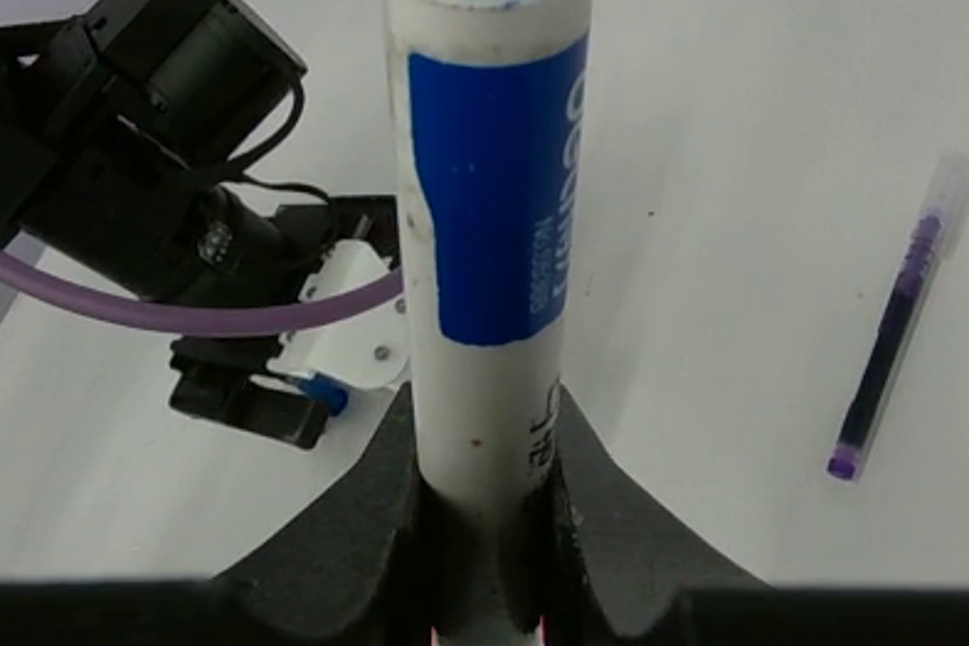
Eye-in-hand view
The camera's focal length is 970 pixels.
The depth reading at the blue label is 0.068 meters.
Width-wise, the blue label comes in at 0.012 meters.
